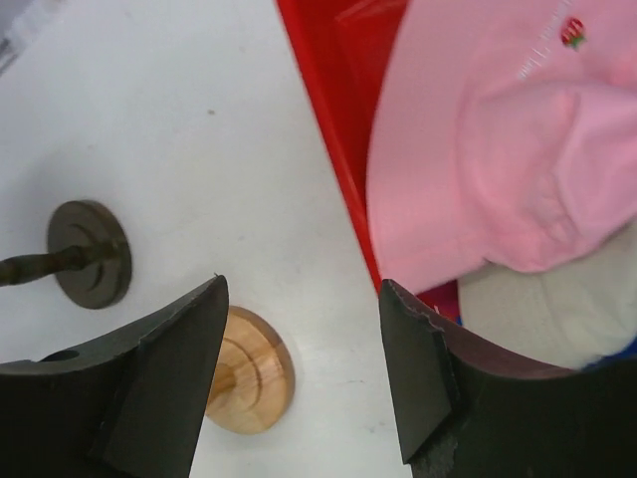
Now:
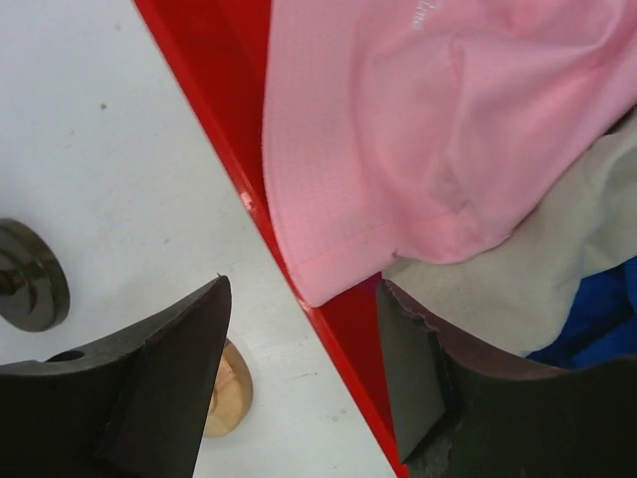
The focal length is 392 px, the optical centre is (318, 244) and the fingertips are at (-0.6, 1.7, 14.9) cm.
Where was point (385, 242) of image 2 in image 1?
[476, 248]
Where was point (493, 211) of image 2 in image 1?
[590, 222]
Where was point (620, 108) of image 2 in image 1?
out of view
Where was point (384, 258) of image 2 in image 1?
[474, 262]
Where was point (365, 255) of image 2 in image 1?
[456, 258]
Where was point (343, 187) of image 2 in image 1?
[439, 200]
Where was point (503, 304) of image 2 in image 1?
[580, 308]
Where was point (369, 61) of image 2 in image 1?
[475, 101]
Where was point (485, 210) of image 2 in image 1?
[582, 221]
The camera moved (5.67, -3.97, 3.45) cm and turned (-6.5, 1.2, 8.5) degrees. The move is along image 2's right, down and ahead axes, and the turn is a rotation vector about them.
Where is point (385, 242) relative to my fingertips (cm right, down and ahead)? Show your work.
Match in image 1: (476, 248)
Lens distortion: small
Without the rotation = (476, 248) rotated by (6.5, -1.2, -8.5) degrees = (463, 181)
Shift in x = 463 - 385 = 78 px
Pixels from centre = 463 - 318 = 145 px
Depth = (focal length × move right - pixels from centre × move ahead) / shift = (392 × 5.67 - 145 × 3.45) / 78 = (2222.64 - 500.25) / 78 = 1722.39 / 78 = 22.1 cm
Right of the camera = (x - centre x) × depth / focal length = (385 - 318) × 22.1 / 392 = 3.8 cm
Down from the camera = (y - centre y) × depth / focal length = (242 - 244) × 22.1 / 392 = -0.1 cm
From the fingertips = (right, down, depth) - fingertips = (3.8, -0.1, 22.1) - (-0.6, 1.7, 14.9) = (4.4, -1.8, 7.2) cm
Between the fingers? no
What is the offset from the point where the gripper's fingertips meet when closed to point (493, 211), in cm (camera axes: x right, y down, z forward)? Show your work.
Match in image 1: (590, 222)
Lens distortion: small
Without the rotation = (590, 222) rotated by (6.5, -1.2, -8.5) degrees = (573, 138)
Shift in x = 573 - 493 = 80 px
Pixels from centre = 573 - 318 = 255 px
Depth = (focal length × move right - pixels from centre × move ahead) / shift = (392 × 5.67 - 255 × 3.45) / 80 = (2222.64 - 879.75) / 80 = 1342.89 / 80 = 16.8 cm
Right of the camera = (x - centre x) × depth / focal length = (493 - 318) × 16.8 / 392 = 7.5 cm
Down from the camera = (y - centre y) × depth / focal length = (211 - 244) × 16.8 / 392 = -1.4 cm
From the fingertips = (right, down, depth) - fingertips = (7.5, -1.4, 16.8) - (-0.6, 1.7, 14.9) = (8.1, -3.1, 1.9) cm
Between the fingers? no
